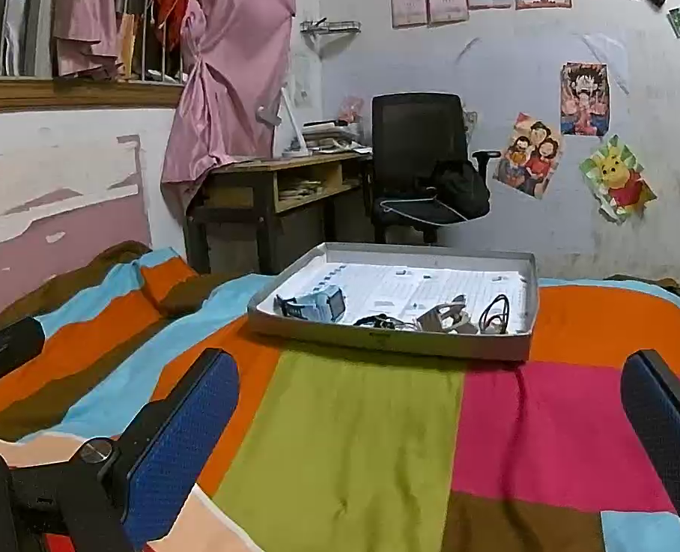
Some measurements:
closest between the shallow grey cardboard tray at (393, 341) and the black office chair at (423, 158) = shallow grey cardboard tray
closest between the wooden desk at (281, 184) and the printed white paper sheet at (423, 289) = printed white paper sheet
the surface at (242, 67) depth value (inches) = 67
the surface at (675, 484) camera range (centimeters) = 7
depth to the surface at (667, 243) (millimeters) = 1919
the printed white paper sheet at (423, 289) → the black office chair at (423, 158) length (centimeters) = 155
